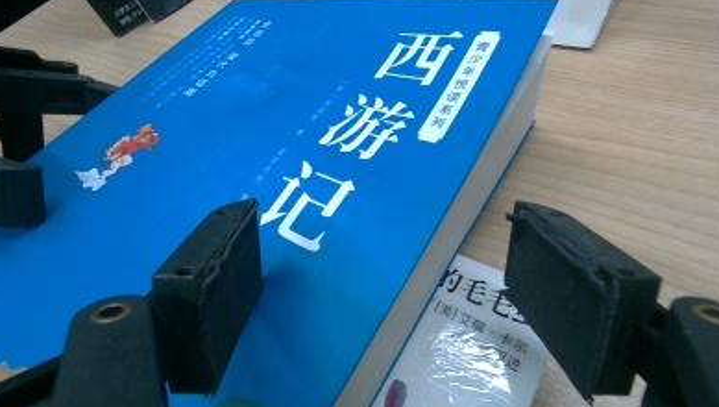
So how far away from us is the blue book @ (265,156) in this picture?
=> ~13.1cm
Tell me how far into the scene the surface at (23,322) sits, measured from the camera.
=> ~9.5cm
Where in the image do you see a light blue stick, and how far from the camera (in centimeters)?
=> not in the image
